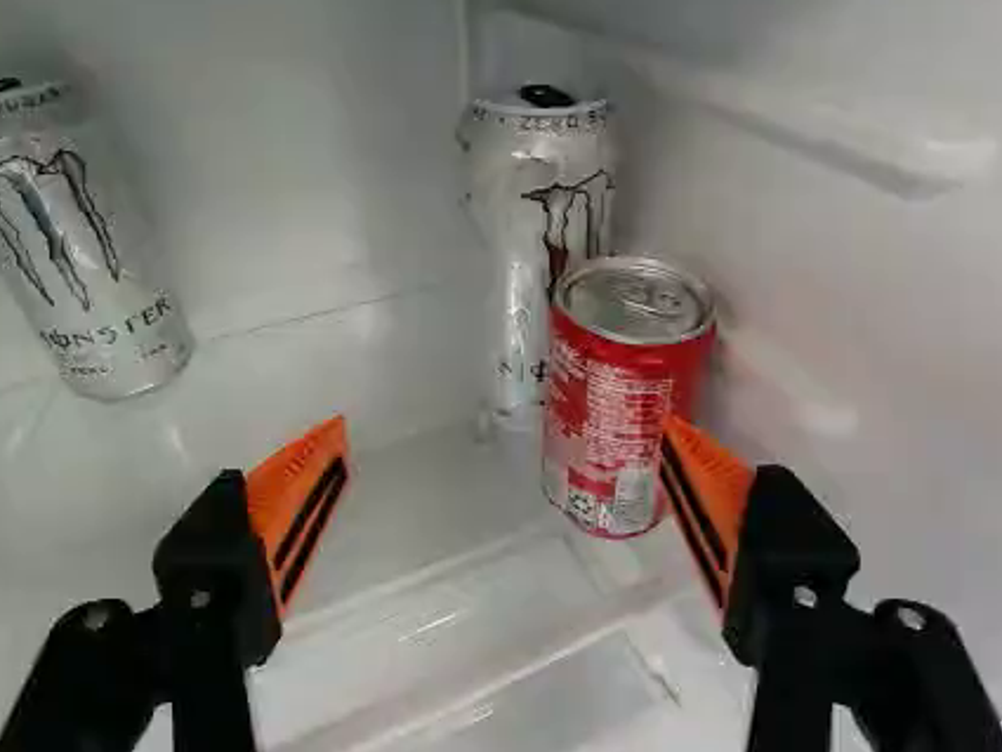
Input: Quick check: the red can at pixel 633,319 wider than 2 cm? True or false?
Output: true
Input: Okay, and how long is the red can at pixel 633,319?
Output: 10.7 cm
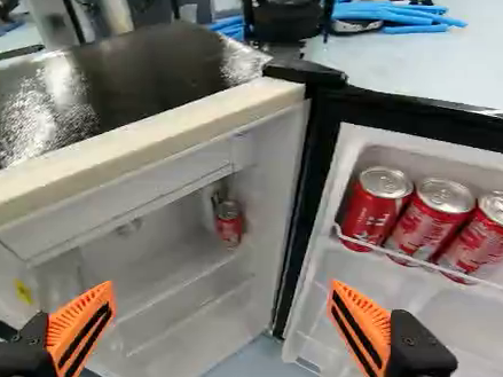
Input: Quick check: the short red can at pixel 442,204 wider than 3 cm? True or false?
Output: true
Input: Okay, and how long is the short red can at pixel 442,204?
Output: 9.4 cm
